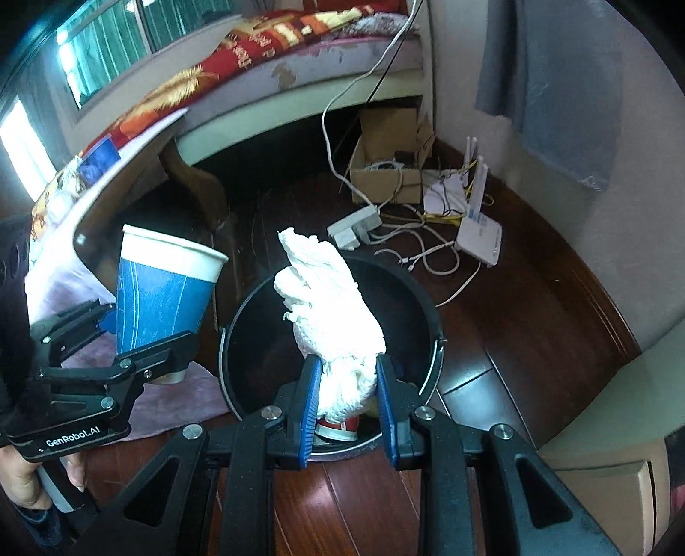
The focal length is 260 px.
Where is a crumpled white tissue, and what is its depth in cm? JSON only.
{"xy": [329, 308], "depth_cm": 11.5}
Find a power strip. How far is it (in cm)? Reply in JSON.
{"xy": [355, 225], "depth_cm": 61.7}
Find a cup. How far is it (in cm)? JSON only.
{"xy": [165, 291], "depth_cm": 11.6}
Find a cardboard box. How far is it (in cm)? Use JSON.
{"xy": [387, 170], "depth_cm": 63.4}
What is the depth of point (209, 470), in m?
0.059
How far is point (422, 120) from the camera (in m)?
0.706
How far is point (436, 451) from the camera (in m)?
0.057
